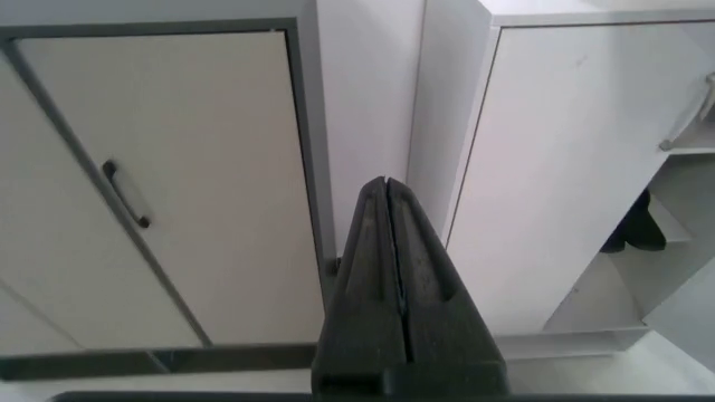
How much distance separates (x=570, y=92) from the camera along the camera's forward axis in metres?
0.400

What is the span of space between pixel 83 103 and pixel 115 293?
385 millimetres

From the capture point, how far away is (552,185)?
19.67 inches

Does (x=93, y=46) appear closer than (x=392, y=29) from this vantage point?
Yes

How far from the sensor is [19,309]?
656mm

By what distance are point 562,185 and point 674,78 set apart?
0.166 metres

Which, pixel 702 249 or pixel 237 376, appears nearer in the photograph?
pixel 702 249

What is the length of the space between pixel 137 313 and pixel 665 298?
1074 mm

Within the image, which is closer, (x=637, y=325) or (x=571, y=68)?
(x=571, y=68)

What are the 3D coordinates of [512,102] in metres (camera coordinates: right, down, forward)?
(0.174, -0.116, 0.406)

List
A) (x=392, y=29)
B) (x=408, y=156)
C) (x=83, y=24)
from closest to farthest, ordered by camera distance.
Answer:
(x=83, y=24) → (x=392, y=29) → (x=408, y=156)

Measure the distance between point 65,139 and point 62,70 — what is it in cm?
8.9

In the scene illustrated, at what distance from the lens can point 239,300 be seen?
675mm

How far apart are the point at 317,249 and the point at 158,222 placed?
235mm

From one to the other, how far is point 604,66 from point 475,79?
0.135 m

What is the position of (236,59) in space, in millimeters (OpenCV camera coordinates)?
(-120, -146, 362)

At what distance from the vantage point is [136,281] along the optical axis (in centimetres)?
61.5

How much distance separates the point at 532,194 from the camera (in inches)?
20.07

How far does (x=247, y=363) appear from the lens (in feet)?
2.952

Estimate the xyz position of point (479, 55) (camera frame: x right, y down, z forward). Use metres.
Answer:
(0.127, -0.156, 0.375)

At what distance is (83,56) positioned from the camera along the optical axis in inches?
13.85

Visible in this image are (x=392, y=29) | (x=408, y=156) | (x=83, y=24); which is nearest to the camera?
(x=83, y=24)

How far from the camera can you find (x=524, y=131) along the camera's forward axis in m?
0.434
